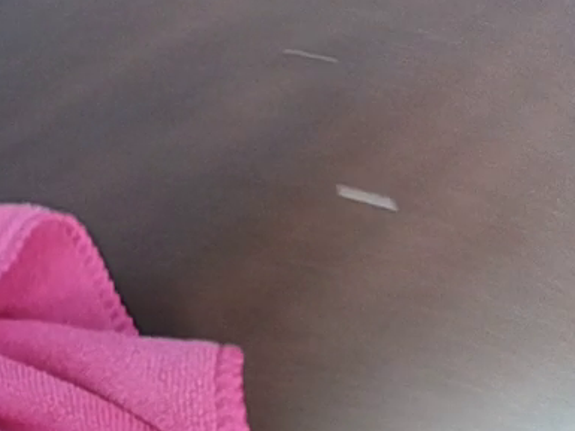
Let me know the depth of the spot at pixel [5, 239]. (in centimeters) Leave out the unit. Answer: 9.9
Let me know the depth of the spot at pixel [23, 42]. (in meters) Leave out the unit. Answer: 0.157
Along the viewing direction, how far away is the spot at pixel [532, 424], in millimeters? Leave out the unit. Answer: 138
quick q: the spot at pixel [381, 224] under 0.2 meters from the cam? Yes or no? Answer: Yes.
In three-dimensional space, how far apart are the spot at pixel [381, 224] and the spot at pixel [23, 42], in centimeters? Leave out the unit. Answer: 13.9
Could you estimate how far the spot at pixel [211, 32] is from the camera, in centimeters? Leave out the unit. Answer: 16.4
